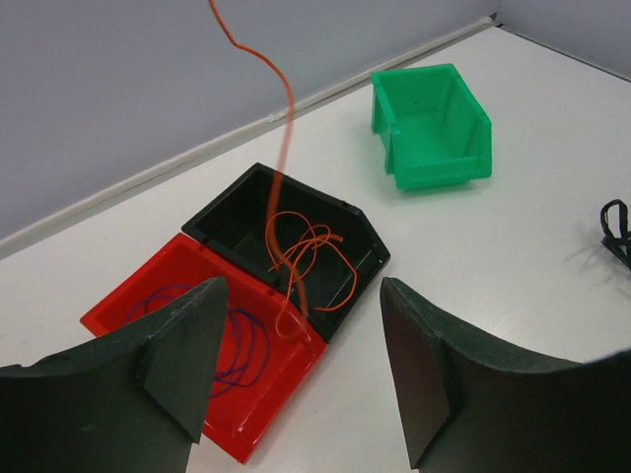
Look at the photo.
### What is the separation between the fingertips and the adjoining black plastic bin near (229, 226), in cm?
30.4 cm

